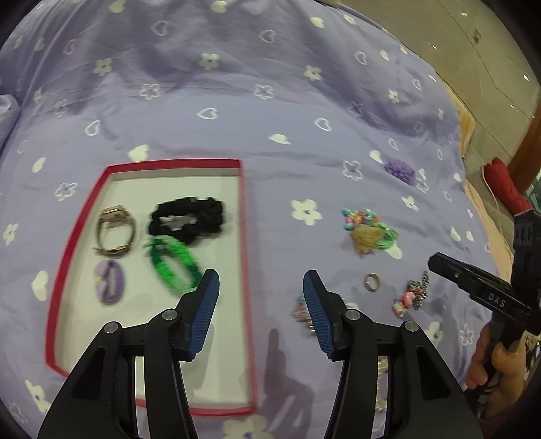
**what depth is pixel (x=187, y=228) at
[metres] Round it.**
~0.21m

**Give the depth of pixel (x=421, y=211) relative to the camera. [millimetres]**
~326mm

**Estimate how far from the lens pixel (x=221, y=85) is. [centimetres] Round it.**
~37cm

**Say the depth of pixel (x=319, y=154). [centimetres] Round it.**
~34cm

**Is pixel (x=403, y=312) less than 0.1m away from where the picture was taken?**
nope

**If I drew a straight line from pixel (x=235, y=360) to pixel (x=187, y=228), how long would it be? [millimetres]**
~139mm

